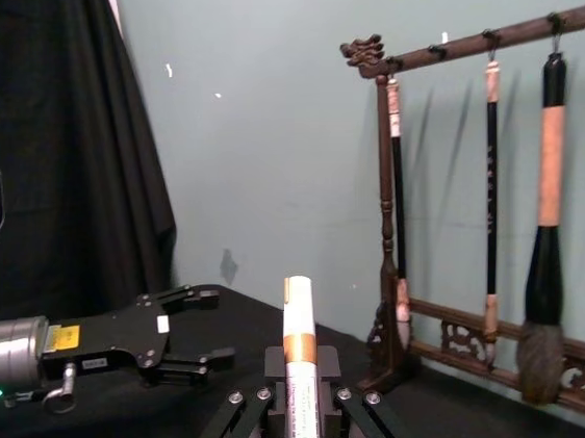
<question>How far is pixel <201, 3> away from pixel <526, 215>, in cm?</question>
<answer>63.4cm</answer>
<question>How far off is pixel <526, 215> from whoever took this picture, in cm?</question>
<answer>37.3cm</answer>
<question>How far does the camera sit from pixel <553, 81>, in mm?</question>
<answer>276mm</answer>
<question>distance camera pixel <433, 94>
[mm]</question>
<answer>421mm</answer>
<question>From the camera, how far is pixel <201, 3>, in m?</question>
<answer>0.721m</answer>
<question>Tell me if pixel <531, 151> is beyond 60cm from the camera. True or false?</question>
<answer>false</answer>
